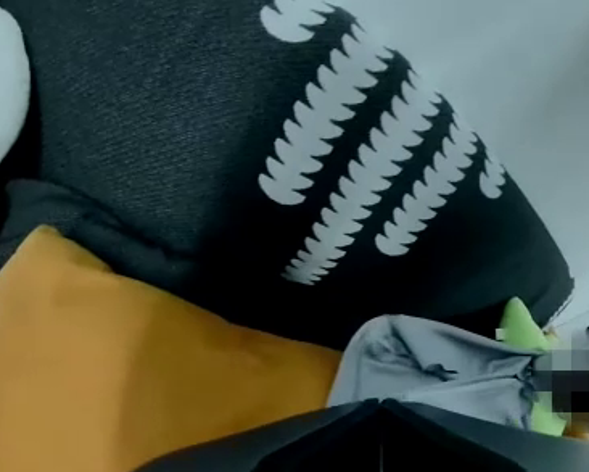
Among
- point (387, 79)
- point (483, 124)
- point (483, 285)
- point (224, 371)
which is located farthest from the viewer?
point (483, 285)

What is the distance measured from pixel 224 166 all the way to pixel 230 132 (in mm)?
31

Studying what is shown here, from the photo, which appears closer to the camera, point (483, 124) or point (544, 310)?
point (483, 124)

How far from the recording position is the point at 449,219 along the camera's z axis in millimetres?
252

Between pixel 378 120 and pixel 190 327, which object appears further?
pixel 378 120

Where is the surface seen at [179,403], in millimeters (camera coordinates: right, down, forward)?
(-64, 80, 108)

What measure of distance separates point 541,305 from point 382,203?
455mm

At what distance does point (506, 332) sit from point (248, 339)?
440 mm

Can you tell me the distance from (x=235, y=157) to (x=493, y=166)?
0.949 ft

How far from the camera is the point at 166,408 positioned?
105 mm

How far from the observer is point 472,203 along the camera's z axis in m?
0.242

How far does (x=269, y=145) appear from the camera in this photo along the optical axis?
0.226 metres

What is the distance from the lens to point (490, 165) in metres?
0.231

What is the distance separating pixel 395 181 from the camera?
235 mm

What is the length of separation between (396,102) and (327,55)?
0.074 meters

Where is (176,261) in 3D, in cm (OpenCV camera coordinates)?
(-13.2, 2.5, 27.6)

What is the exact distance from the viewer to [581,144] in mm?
189

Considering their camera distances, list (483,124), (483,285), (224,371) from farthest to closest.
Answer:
(483,285) → (483,124) → (224,371)

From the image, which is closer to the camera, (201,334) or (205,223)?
(201,334)

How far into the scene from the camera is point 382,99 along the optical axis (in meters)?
0.205

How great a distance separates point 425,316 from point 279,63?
383 millimetres

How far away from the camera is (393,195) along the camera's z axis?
242 mm

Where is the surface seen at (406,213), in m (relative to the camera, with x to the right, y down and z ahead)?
(0.120, -0.028, 0.250)
